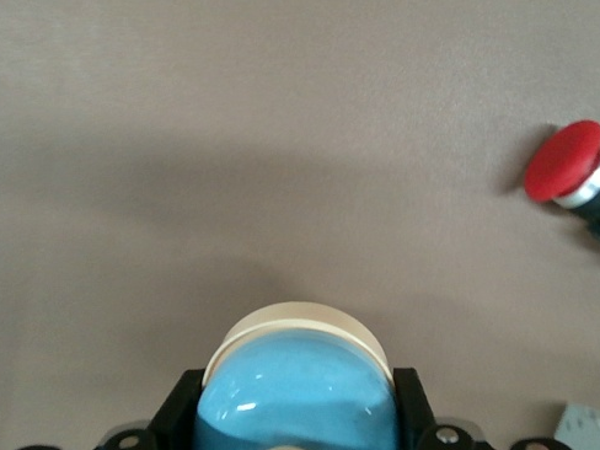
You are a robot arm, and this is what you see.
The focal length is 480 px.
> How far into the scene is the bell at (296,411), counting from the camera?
approx. 12.1 centimetres
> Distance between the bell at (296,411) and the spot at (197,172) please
approx. 13.2 centimetres
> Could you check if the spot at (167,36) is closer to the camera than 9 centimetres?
no
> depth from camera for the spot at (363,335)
approx. 14.5 centimetres
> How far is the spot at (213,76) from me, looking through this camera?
approx. 21.5 centimetres
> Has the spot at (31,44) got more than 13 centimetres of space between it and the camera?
yes
